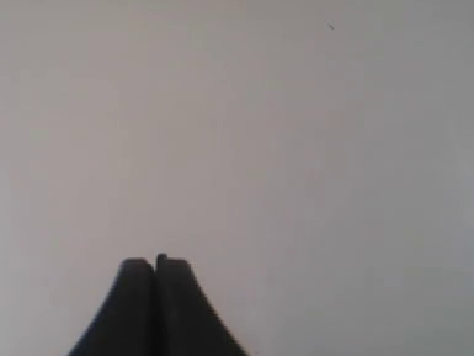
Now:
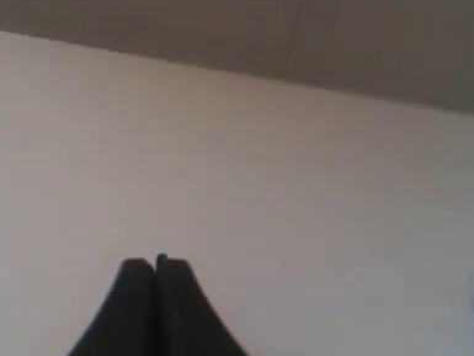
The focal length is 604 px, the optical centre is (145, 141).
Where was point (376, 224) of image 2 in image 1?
out of view
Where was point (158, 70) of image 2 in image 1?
out of view
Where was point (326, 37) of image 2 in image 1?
out of view
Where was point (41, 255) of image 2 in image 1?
[71, 78]
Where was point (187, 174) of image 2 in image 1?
out of view
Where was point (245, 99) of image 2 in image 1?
out of view
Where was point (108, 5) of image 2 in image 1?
out of view
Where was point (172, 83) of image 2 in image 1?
out of view
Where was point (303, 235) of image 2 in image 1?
out of view
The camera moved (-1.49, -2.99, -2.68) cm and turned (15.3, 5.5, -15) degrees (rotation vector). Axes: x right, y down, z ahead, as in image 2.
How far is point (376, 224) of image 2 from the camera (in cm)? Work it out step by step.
Match in image 1: out of view, so can't triangulate
Depth: about 52.5 cm
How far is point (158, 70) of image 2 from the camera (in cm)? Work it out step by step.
Match in image 1: out of view, so can't triangulate
Depth: about 76.2 cm
